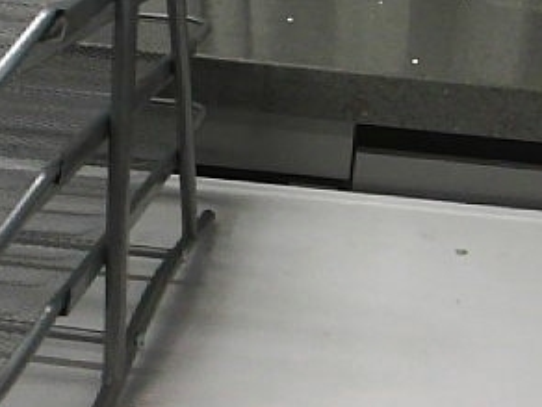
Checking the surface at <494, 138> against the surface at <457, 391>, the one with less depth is the surface at <457, 391>.
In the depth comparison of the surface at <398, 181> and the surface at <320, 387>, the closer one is the surface at <320, 387>.
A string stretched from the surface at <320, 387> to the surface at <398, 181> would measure 28 centimeters.
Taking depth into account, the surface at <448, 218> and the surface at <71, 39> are 38 centimeters apart.
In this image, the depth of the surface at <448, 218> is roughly 67 centimeters.
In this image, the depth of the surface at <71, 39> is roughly 36 centimeters.
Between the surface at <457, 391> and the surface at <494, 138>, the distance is 28 centimeters.
